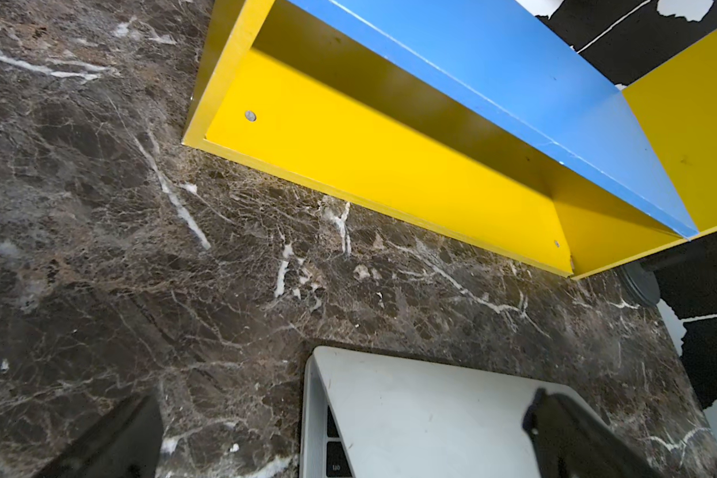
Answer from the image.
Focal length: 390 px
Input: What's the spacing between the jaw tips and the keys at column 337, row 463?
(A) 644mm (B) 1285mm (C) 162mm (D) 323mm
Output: C
